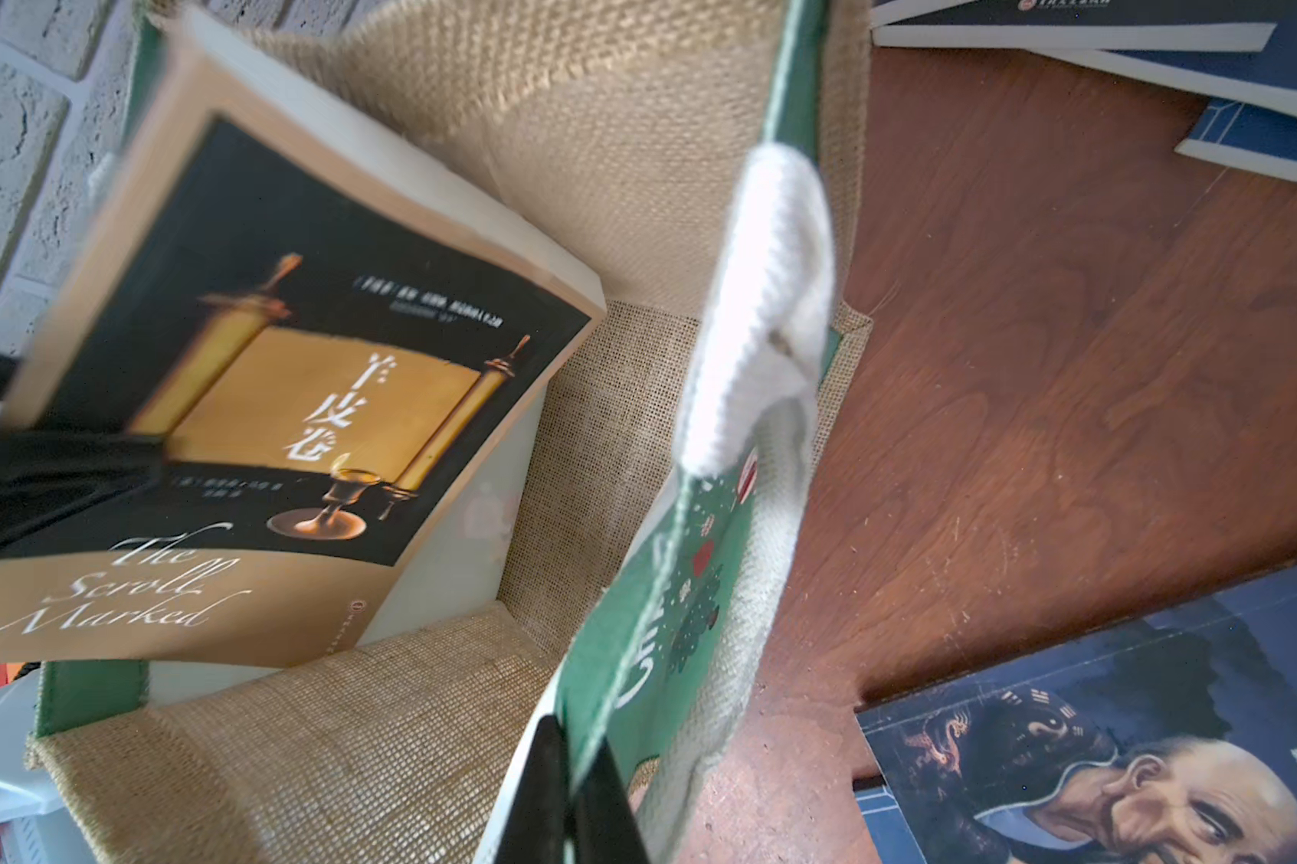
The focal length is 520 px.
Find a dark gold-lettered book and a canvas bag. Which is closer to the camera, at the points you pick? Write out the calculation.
Dark gold-lettered book: pixel (314, 314), depth: about 13.0 cm
Canvas bag: pixel (303, 793), depth: about 19.5 cm
Depths: 13.0 < 19.5
Closer to the camera: dark gold-lettered book
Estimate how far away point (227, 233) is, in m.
0.107
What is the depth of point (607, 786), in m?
0.075
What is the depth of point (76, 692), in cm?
18.7
